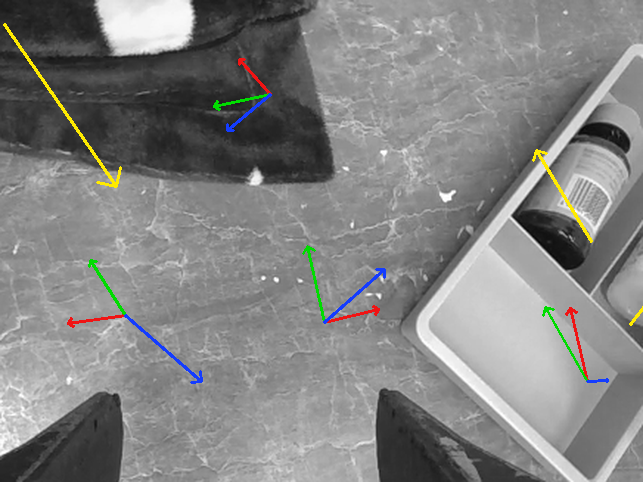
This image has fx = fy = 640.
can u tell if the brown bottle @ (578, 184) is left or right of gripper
Right.
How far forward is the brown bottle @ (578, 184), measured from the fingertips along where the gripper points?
199mm.
